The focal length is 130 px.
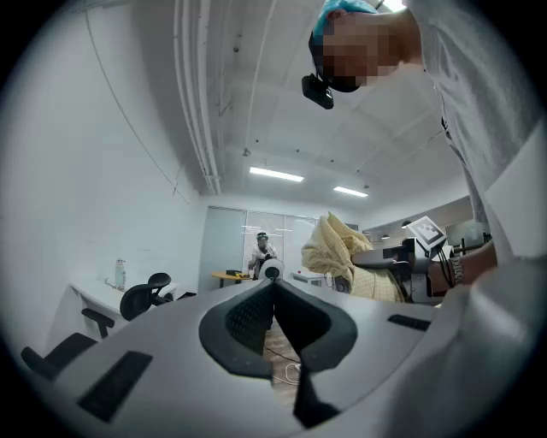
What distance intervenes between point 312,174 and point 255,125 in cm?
221.3

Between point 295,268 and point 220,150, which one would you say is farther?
point 295,268

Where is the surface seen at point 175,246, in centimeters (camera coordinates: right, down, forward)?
(-185.3, 56.6, 210.1)

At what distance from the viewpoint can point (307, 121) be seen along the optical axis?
2.42m

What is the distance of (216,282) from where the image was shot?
2.95 meters

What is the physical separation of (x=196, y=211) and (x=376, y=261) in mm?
3722

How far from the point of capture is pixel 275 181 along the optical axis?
13.698 ft

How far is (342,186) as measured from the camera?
10.377 ft

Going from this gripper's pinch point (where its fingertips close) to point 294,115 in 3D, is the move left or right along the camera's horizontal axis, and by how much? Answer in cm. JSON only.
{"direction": "right", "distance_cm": 45.3}

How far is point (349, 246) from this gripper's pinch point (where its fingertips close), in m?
0.21

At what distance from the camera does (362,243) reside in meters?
0.23

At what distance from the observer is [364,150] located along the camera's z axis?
9.550 ft

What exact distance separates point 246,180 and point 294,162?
1560 mm

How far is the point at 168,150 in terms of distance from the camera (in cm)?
155.8

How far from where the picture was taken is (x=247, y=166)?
3.57 metres

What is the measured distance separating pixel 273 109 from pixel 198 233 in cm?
339.9

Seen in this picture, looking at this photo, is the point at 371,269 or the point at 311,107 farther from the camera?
the point at 311,107

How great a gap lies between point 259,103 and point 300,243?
3698 millimetres

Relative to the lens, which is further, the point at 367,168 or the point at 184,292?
the point at 367,168

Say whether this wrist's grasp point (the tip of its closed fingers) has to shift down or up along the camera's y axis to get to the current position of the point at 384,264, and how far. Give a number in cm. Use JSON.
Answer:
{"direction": "down", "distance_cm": 2.9}

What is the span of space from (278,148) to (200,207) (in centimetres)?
267.3

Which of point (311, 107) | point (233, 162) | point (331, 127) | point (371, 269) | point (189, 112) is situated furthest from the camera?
point (233, 162)

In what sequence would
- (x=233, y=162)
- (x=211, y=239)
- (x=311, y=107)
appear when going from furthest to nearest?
(x=233, y=162) > (x=211, y=239) > (x=311, y=107)

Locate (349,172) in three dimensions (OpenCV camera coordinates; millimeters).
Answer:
(2619, -1522, 3865)

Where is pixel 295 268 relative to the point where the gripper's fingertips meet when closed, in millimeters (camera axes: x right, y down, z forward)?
(650, 1428, 3461)

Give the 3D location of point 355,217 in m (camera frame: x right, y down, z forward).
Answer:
(3.474, 0.019, 4.841)

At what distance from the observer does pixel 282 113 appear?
2268 millimetres
